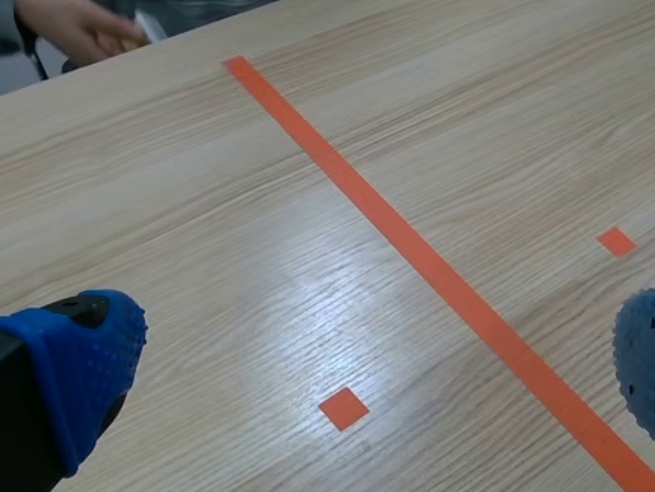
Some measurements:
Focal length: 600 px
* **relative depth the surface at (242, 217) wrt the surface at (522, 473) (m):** 0.120
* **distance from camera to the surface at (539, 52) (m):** 0.537
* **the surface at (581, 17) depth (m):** 0.574
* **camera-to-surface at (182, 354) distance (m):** 0.346
